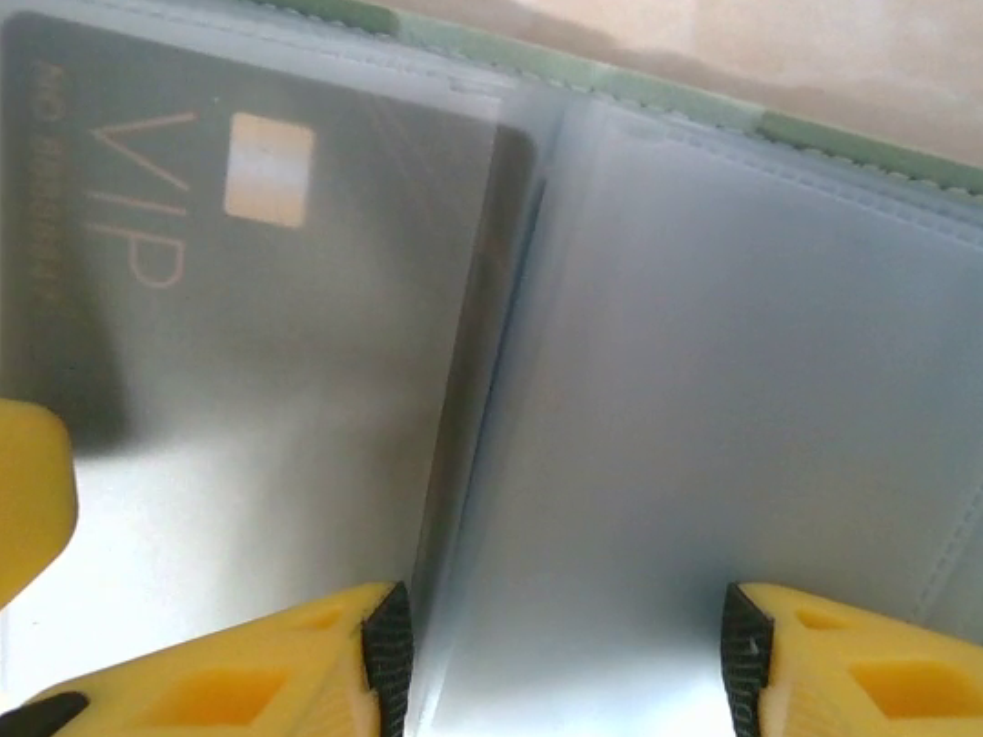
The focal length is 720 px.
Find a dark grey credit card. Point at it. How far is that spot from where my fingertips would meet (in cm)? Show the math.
Where the fingertips would meet: pixel (569, 618), depth: about 9.3 cm
Dark grey credit card: pixel (233, 235), depth: about 8.6 cm
Forward = object depth - fingertip depth = 8.6 - 9.3 = -0.7 cm
Right of the fingertips: about -4.0 cm
Down from the fingertips: about -4.9 cm
Distance = sqrt(forward^2 + right^2 + down^2) = sqrt((-0.7)^2 + (-4.0)^2 + (-4.9)^2) = 6.4 cm
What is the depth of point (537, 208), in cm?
8.0
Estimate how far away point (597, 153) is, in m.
0.078
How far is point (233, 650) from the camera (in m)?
0.071
